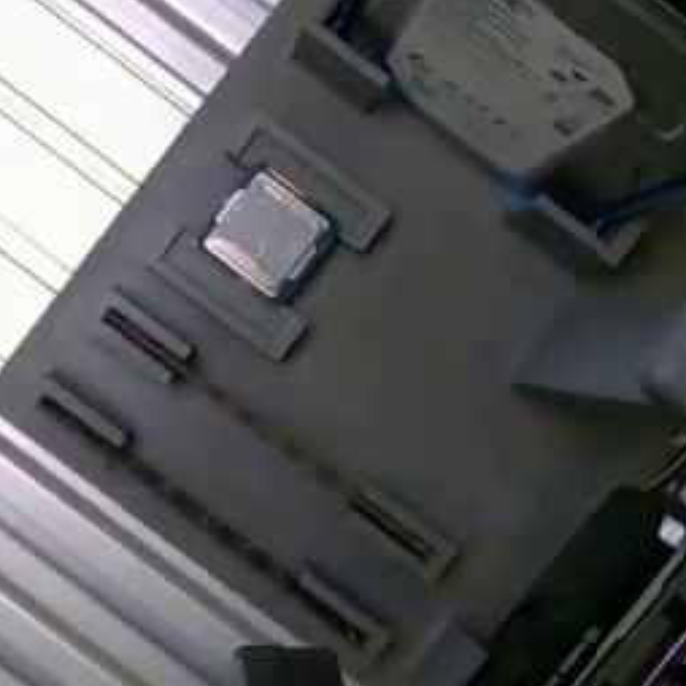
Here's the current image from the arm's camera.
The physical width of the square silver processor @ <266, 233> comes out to 3.5 cm.
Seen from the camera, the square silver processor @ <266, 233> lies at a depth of 36.0 cm.
